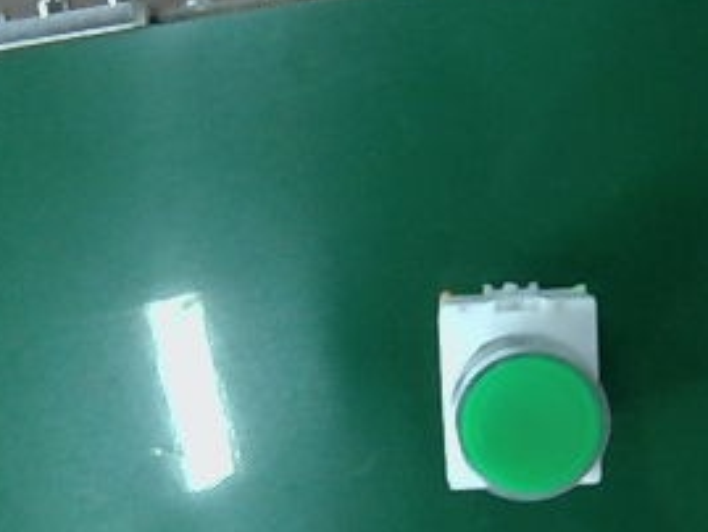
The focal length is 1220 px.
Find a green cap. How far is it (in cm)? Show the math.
Pixel: (530, 414)
Opposite edges: (459, 426), (606, 426)
Size in pixels = 606 − 459 = 147 px
Physical size ≈ 2.6 cm
Distance = focal length × physical size / size in pixels = 1220 × 2.6 / 147 = 21.6 cm
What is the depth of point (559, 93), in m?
0.255
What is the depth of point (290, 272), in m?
0.261
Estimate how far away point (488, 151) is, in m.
0.257
